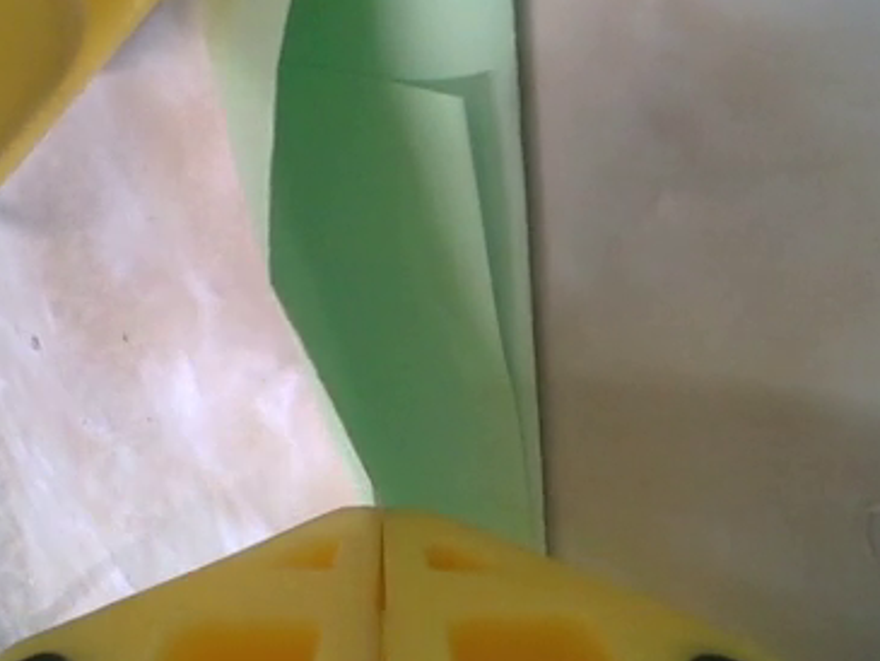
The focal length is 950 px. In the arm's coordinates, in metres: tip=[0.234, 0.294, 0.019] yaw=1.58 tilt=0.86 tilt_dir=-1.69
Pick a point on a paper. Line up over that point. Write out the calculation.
Paper: at (406, 3)
Where the gripper would land: (462, 509)
Error right in the image ≈ -0.008 m
Error up in the image ≈ 0.052 m
Image right, in the arm's axes = (cos(yaw), sin(yaw)) = (cos(1.58), sin(1.58)) = (-0.009, 1.000)
Image up, in the arm's axes = (-sin(yaw), cos(yaw)) = (-1.000, -0.009)
Move = error right × image right + error up × image up = -0.008 × (-0.009, 1.000) + 0.052 × (-1.000, -0.009) = (-0.052, -0.008) m
New position = tip + move = (0.234, 0.294) + (-0.052, -0.008) = (0.182, 0.286) m
Distance to move = √((-0.052)² + (-0.008)²) = 0.053 m
Lined up before the move (within 0.02 m)? 0.053 ≥ 0.02, so no
